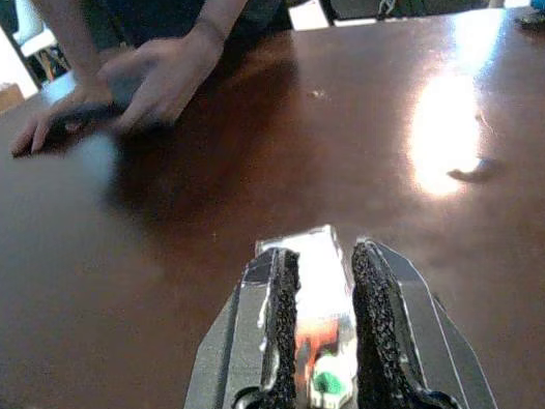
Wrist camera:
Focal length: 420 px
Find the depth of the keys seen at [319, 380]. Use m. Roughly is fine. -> 0.21 meters
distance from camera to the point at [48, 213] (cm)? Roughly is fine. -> 42 centimeters
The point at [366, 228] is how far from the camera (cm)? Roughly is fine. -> 30 centimeters
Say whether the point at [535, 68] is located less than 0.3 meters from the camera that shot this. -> nope
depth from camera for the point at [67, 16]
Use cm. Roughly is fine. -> 62 centimeters
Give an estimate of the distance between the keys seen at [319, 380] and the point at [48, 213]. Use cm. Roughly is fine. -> 33 centimeters
